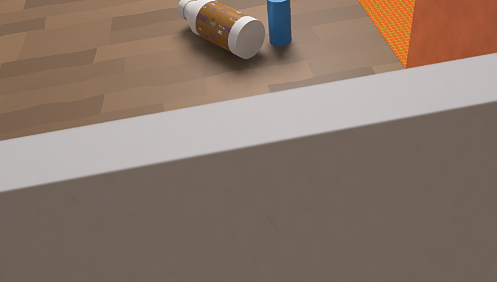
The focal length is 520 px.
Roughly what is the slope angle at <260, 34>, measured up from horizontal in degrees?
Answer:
90
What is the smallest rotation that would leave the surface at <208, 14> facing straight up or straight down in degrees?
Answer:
36
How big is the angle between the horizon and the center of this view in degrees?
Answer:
43
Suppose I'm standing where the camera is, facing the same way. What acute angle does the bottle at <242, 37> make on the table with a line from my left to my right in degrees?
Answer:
46
